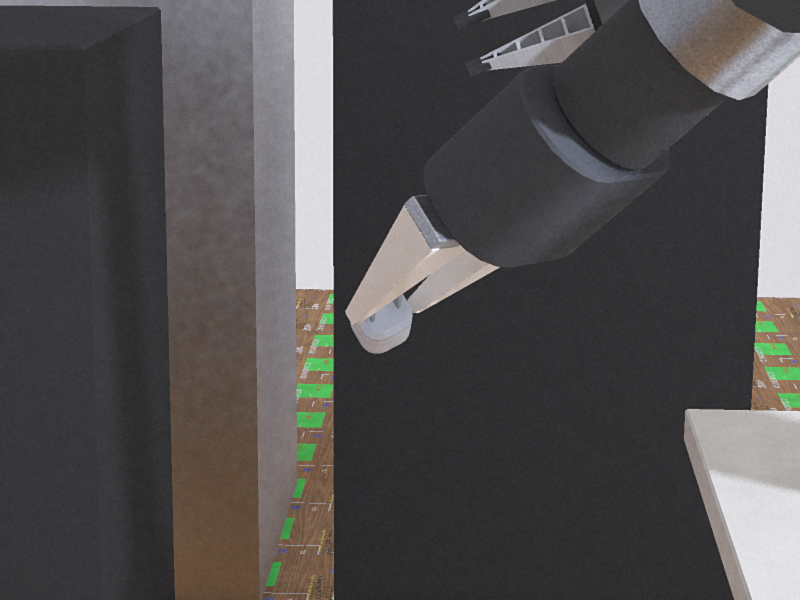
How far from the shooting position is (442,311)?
246.1cm

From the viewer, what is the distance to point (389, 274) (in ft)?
2.48

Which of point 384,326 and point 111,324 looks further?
point 111,324

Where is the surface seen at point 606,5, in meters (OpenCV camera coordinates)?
(0.135, -0.193, 1.232)

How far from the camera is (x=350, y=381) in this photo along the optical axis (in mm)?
2490

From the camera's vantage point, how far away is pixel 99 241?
1934 millimetres

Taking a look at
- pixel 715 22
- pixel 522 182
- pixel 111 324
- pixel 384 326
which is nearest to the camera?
pixel 715 22

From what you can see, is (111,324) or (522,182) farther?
(111,324)

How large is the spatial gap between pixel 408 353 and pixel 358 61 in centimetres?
38.8

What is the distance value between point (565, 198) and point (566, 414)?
5.881 ft

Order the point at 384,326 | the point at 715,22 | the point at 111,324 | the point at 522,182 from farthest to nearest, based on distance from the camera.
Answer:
the point at 111,324, the point at 384,326, the point at 522,182, the point at 715,22

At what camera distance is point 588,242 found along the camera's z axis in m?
2.43

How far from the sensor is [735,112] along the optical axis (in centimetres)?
238.1

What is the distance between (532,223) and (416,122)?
1695 millimetres

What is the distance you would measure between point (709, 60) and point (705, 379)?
1826mm

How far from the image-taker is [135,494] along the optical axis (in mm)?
2160

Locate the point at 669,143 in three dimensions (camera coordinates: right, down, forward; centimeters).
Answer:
(10.2, -5.9, 71.4)

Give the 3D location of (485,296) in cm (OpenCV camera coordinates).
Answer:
(11.1, -0.5, 245.4)

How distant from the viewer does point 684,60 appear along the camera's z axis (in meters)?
0.68

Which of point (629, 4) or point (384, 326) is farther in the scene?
point (384, 326)

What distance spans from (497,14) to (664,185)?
112.8 centimetres

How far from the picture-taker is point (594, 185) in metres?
0.71

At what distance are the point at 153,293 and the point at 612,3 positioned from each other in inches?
44.32
